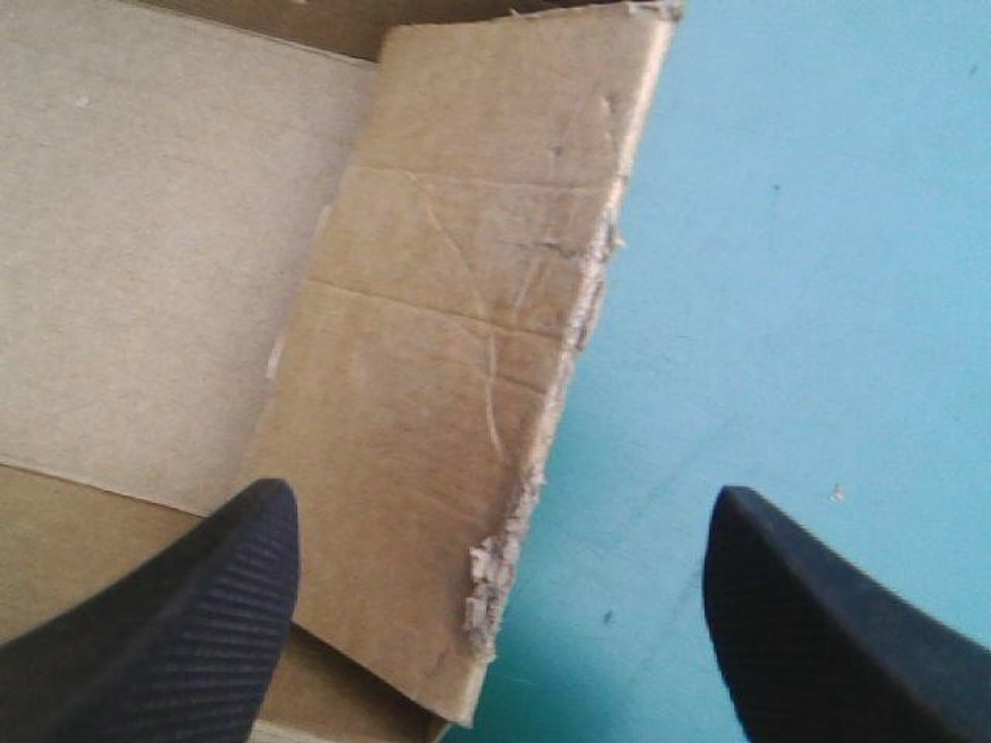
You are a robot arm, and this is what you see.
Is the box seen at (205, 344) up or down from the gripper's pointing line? Down.
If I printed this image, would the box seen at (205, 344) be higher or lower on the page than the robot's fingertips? Higher.
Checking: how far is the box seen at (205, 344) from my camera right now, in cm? 27.8 cm.
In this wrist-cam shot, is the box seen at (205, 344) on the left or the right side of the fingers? Left.
